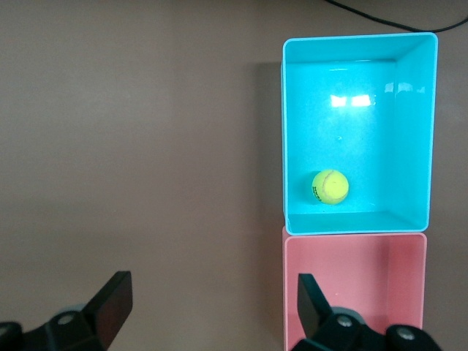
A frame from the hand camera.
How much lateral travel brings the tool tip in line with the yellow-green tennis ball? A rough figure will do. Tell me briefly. 18 centimetres right or so.
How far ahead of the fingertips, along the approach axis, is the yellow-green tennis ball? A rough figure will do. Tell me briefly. 35 centimetres more.
